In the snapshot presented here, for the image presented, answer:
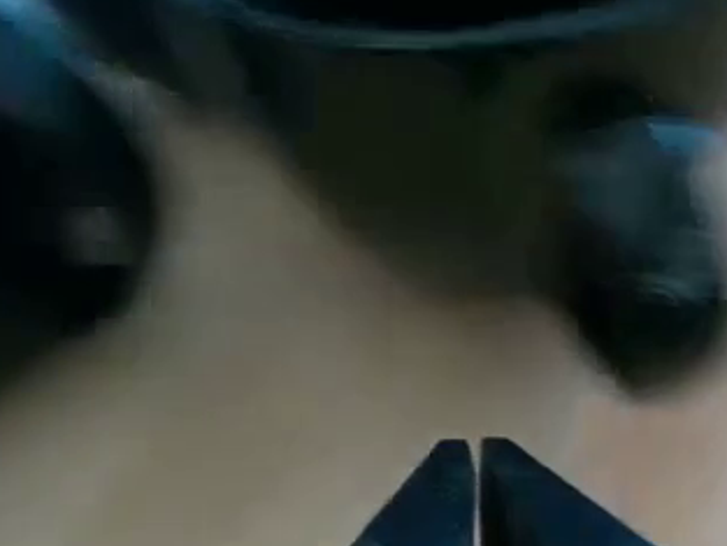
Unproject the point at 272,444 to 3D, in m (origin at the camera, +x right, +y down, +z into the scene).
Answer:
(-0.039, 0.075, 0.324)

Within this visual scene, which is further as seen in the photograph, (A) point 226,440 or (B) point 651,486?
(A) point 226,440

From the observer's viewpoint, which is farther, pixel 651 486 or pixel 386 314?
pixel 386 314

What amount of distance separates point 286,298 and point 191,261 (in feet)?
0.19

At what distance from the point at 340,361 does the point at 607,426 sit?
4.73 inches

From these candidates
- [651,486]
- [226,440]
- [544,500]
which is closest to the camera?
[544,500]

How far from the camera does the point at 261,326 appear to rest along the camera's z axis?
36.1 centimetres

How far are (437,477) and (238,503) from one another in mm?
240

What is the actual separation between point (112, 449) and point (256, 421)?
0.07 m

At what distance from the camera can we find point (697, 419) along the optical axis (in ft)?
0.97

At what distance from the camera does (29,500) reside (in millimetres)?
329

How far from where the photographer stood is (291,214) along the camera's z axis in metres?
0.40

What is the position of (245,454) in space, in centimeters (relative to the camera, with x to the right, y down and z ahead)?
(-5.1, 7.9, 32.4)

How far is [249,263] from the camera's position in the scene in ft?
1.26

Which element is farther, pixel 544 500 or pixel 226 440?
pixel 226 440

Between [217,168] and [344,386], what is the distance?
0.523 ft

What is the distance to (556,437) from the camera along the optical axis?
0.990ft

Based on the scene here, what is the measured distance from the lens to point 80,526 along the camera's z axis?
1.042ft

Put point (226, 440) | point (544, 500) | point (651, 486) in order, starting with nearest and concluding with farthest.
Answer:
point (544, 500) < point (651, 486) < point (226, 440)

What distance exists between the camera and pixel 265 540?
30.0 centimetres

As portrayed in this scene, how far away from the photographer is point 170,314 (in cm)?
37.4

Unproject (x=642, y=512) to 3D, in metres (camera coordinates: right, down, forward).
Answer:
(0.108, 0.092, 0.279)

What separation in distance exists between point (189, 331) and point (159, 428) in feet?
0.17
